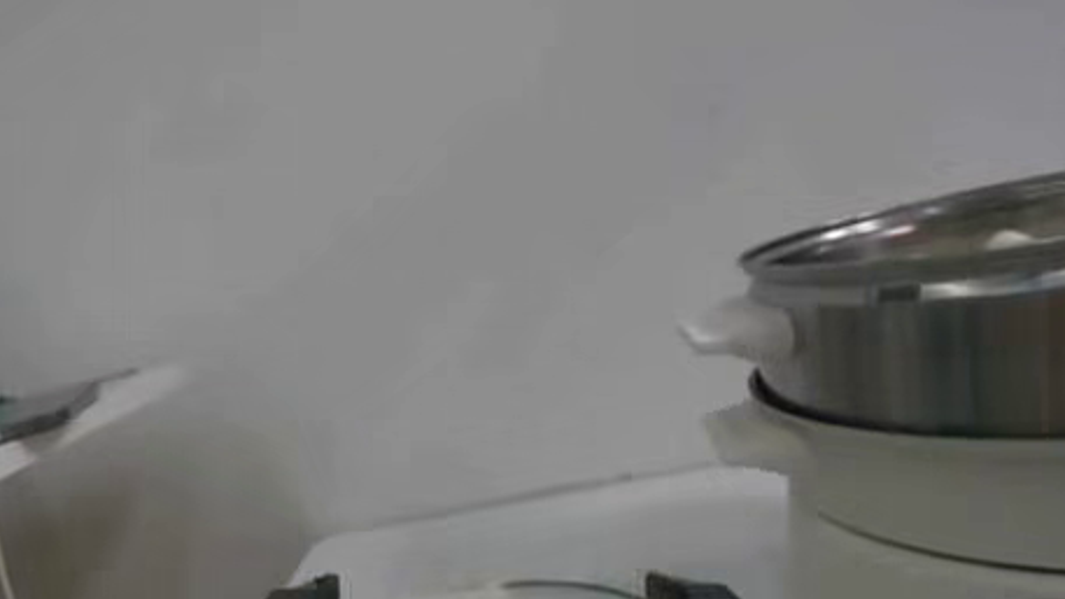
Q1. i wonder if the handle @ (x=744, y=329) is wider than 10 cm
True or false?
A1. false

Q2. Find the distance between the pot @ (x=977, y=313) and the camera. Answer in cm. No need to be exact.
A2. 28 cm

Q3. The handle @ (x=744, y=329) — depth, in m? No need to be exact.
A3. 0.37 m

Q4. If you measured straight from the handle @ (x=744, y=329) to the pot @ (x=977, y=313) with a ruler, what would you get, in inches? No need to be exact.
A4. 4 in

